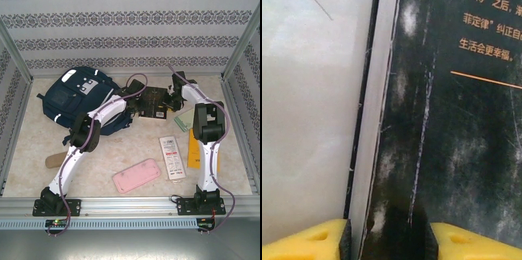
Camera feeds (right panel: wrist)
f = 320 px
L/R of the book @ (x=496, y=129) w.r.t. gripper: Right.
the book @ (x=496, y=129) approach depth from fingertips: 0.021 meters.
